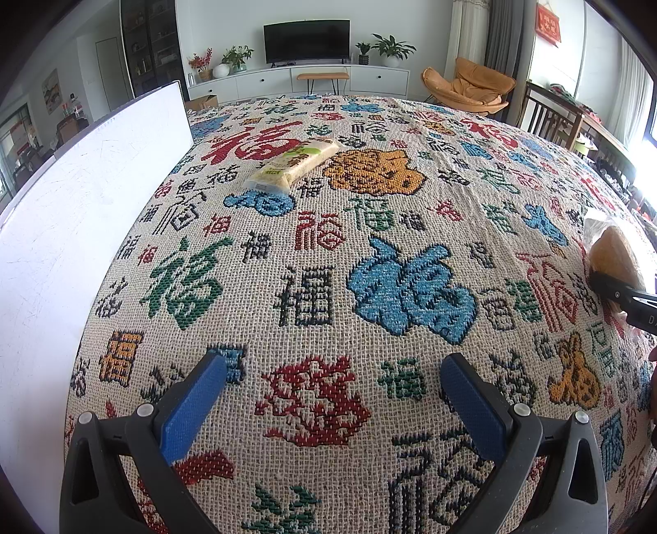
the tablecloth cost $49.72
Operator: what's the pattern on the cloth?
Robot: colourful chinese characters and animal figures
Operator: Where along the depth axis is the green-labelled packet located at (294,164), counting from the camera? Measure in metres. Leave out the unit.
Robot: 0.186
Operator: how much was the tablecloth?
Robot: the tablecloth cost $49.72.
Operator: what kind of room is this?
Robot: a living room
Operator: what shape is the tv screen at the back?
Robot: a wide rectangle
